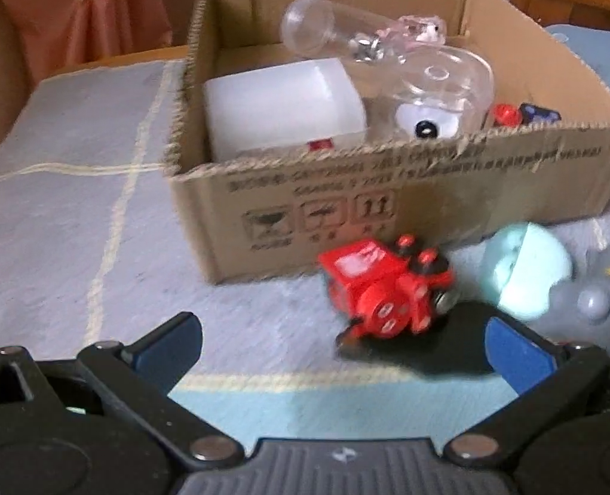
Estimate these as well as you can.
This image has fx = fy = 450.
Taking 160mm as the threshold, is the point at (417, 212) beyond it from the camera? Yes.
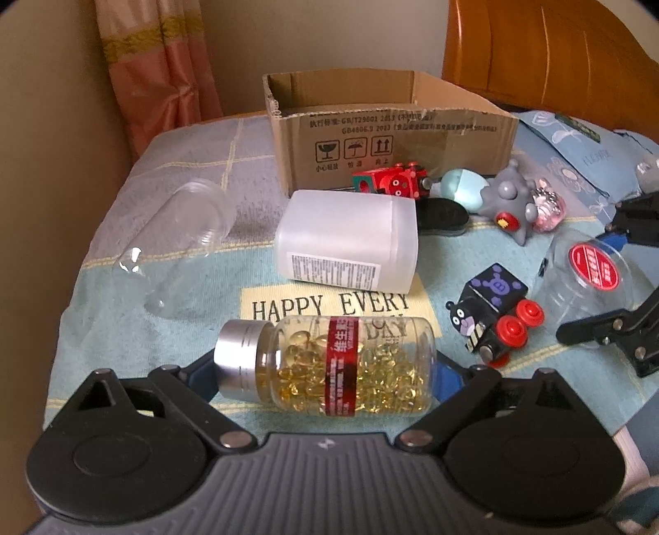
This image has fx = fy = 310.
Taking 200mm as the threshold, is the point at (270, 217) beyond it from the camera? Yes.
